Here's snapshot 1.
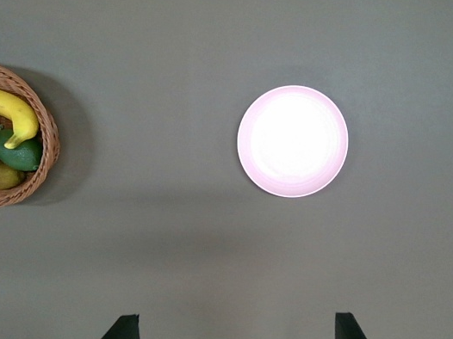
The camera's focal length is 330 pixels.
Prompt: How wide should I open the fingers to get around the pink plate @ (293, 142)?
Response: 201 millimeters

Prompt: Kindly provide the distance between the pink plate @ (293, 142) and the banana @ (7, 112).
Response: 494 millimeters

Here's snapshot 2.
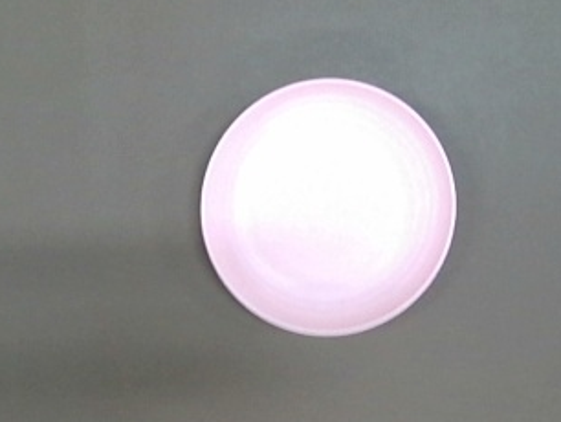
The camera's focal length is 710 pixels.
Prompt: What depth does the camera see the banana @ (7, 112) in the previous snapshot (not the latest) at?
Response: 560 millimeters

